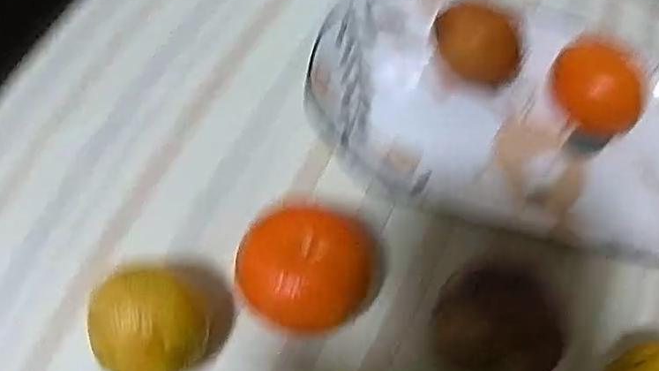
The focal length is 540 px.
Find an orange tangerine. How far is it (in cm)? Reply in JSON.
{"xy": [305, 268], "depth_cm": 23.6}
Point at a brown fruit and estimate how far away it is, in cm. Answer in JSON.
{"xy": [498, 322], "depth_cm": 21.4}
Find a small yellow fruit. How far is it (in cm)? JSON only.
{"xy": [147, 321], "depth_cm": 23.0}
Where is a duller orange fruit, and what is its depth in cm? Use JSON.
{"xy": [476, 41], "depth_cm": 26.8}
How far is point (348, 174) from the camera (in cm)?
30.3
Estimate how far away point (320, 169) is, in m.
0.305
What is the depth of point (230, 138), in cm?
31.4
